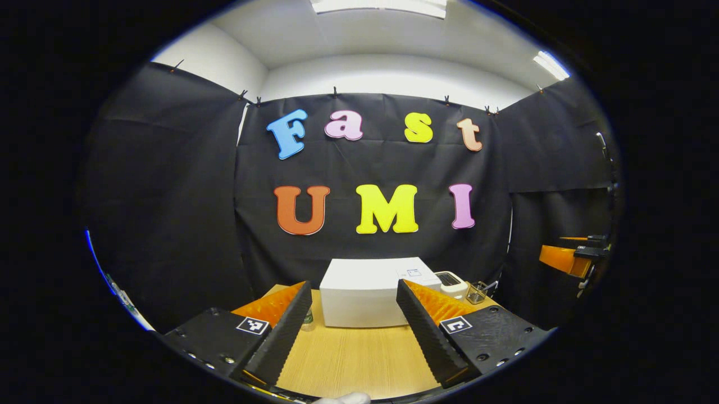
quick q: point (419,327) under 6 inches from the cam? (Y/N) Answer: Y
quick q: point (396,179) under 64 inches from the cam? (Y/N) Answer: Y
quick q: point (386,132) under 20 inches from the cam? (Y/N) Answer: N
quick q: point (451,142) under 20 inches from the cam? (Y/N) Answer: N
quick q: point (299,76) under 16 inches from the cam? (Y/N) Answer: N
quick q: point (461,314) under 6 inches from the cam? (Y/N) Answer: Y
